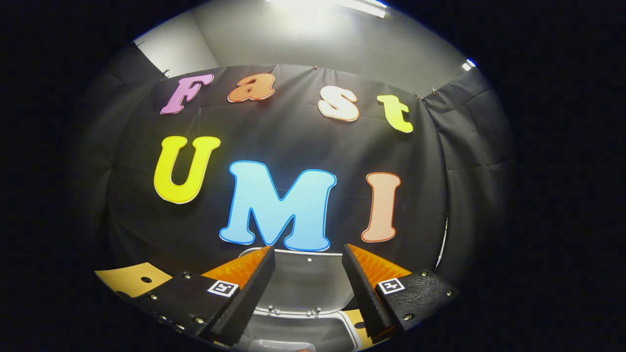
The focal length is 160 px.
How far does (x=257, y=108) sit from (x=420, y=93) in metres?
1.01

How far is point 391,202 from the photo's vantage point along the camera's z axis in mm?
517

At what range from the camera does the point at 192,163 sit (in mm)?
423

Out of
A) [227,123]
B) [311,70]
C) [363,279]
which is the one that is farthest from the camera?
[311,70]

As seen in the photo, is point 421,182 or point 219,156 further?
point 421,182

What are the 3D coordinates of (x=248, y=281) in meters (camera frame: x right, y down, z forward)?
(-0.041, 0.077, 0.075)

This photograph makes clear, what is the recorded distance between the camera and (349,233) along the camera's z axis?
47.3 centimetres

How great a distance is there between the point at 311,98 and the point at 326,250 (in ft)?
2.15

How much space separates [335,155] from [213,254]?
0.58m

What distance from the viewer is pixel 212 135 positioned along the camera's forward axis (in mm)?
464

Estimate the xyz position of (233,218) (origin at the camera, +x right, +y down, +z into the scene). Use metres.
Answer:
(-0.238, 0.137, 0.421)

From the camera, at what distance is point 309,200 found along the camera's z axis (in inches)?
18.48

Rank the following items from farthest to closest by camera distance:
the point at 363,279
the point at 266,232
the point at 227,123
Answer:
the point at 227,123 → the point at 266,232 → the point at 363,279

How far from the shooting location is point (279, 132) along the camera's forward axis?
0.51 m

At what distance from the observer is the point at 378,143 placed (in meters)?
0.56

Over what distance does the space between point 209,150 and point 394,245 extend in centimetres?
79.3

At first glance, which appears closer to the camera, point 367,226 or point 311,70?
point 367,226

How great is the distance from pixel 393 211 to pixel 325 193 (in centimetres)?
27.9

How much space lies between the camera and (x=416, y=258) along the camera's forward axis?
18.34 inches

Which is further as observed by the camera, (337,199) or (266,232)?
(337,199)

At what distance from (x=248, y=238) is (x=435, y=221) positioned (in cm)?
75.2

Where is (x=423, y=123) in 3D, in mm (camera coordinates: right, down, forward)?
(608, -341, 612)

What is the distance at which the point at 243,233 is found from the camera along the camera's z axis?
416 millimetres
